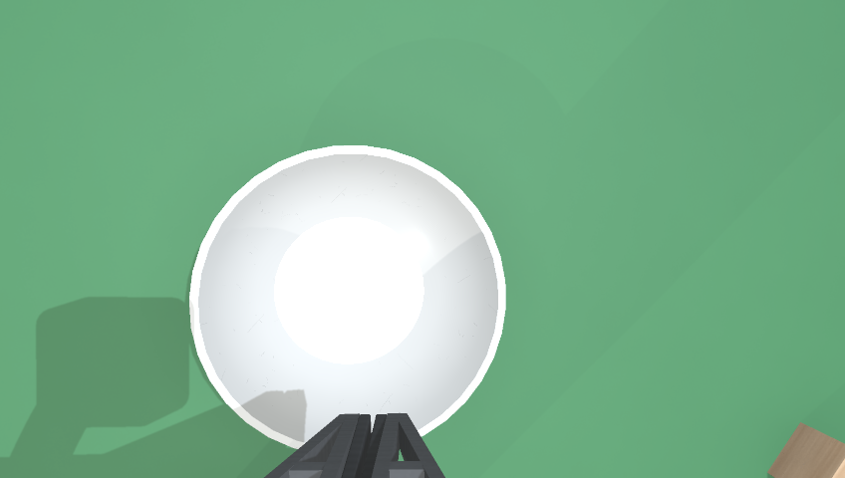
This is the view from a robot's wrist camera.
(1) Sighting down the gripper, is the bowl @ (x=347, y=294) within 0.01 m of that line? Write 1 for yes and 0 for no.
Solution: 0
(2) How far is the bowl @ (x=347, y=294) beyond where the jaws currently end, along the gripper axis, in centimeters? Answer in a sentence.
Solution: In the gripper's forward direction, the gap from the tips to the bowl @ (x=347, y=294) measures 12.1 cm.
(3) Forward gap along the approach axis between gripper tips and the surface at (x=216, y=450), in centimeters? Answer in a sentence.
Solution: The along-axis distance from the fingertips to the surface at (x=216, y=450) works out to 10.9 cm.
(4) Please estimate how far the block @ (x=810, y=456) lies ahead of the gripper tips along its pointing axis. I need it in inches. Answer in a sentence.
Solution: Only counting the approach direction, the block @ (x=810, y=456) is forward of the fingertip plane by 5.7 in.
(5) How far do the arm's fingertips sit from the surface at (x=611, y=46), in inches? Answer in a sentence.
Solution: Measured from the fingertips, the surface at (x=611, y=46) is 8.1 in away.
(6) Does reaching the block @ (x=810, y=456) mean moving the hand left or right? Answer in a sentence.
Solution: Compared with the jaws, the block @ (x=810, y=456) is off to the right.
